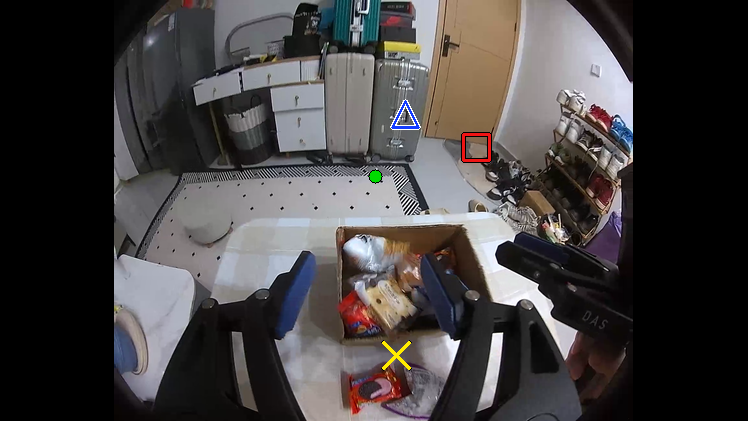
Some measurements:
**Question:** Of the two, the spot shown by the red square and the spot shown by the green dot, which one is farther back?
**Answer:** the spot shown by the red square

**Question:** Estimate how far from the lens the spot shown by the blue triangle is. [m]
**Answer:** about 1.33 m

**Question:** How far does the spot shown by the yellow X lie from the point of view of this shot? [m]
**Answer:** about 0.25 m

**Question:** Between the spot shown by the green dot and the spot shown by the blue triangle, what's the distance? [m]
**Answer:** about 0.53 m

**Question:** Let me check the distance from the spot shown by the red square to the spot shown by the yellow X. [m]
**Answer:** about 2.60 m

